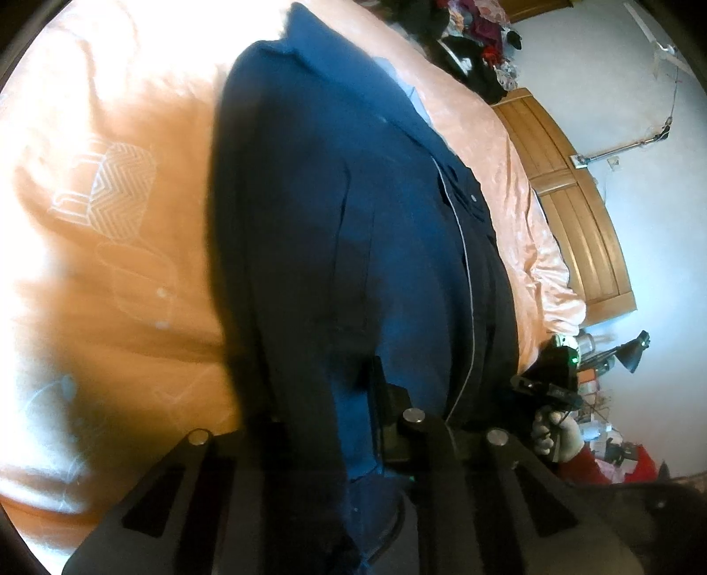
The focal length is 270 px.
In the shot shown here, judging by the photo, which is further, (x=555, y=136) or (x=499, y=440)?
(x=555, y=136)

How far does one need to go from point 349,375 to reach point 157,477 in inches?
3.66

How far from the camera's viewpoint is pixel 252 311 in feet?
0.356

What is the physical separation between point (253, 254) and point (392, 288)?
0.278 feet

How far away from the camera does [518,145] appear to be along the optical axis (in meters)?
1.165

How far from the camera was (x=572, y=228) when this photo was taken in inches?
38.33

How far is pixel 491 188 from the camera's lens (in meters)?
0.745

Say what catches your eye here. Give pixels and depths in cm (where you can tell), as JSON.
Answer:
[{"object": "navy collared garment", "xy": [353, 220], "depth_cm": 15.7}, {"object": "wooden headboard", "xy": [574, 220], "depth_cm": 96.6}, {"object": "orange bedspread", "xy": [110, 266]}, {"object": "desk lamp", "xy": [632, 354]}]

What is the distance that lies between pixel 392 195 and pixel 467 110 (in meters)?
1.076

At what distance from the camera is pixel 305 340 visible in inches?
4.39

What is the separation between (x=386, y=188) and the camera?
0.193m

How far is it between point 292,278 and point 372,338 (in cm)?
5.2

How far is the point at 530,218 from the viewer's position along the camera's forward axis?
32.77 inches

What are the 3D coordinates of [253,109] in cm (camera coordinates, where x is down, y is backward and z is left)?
(-11.4, -13.3, 6.0)

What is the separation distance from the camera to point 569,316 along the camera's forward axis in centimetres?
69.1

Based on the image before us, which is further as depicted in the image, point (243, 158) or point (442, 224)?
point (442, 224)

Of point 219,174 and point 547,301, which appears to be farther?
point 547,301

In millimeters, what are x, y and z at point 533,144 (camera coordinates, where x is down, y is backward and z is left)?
(-837, -1106, -1049)
